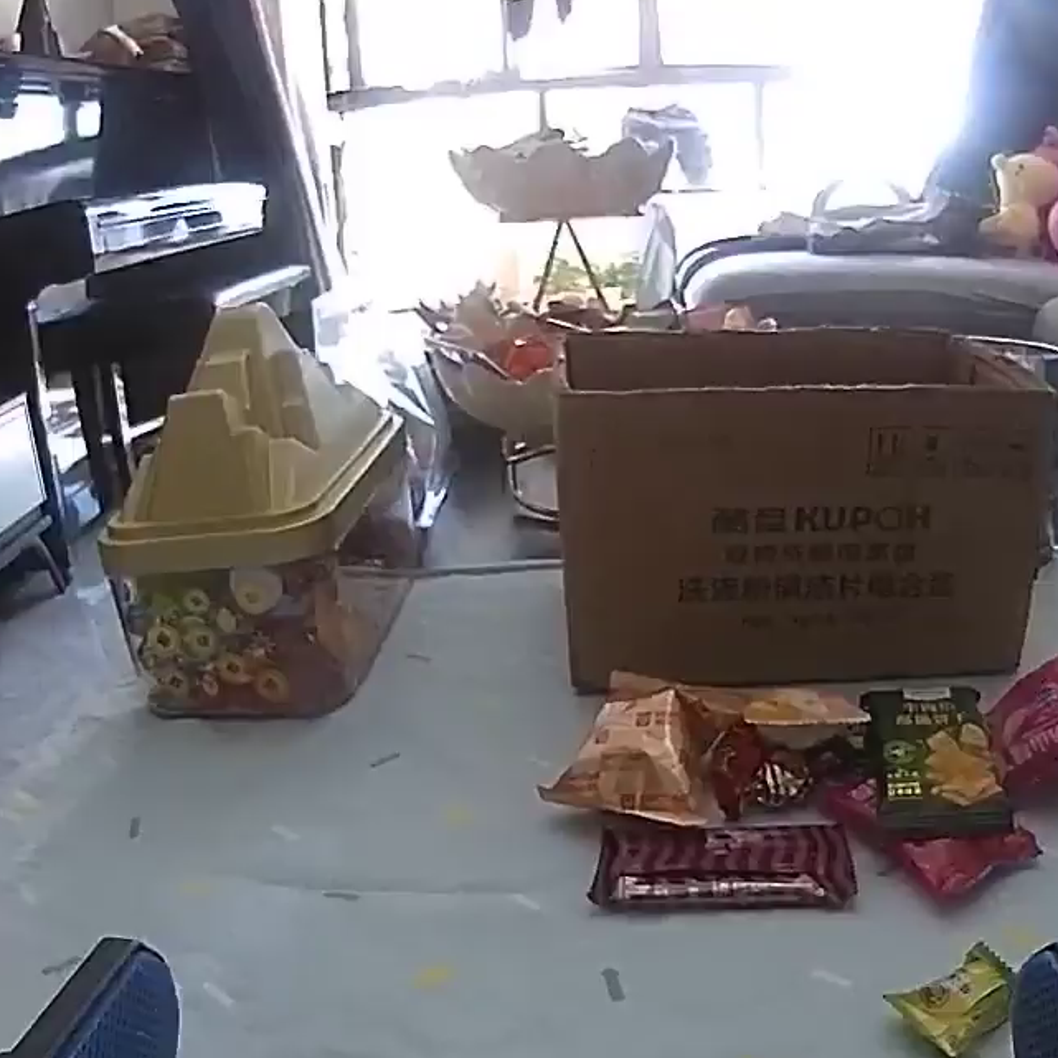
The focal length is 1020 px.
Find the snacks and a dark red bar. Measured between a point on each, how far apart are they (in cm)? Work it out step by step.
Snacks: at (847, 798), depth ≈ 38.8 cm
Dark red bar: at (723, 867), depth ≈ 35.9 cm
Gap across the image ≈ 5.7 cm
Depth gap = 38.8 − 35.9 = 2.9 cm
Straight-line distance = √(gap across the image² + depth gap²) = √(5.7² + 2.9²) = 6.4 cm
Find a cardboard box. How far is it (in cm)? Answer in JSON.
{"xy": [806, 510], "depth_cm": 44.8}
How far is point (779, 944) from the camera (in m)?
0.334
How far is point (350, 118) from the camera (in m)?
3.884
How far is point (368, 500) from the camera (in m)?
0.554
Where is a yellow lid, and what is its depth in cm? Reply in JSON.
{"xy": [261, 543], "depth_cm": 44.4}
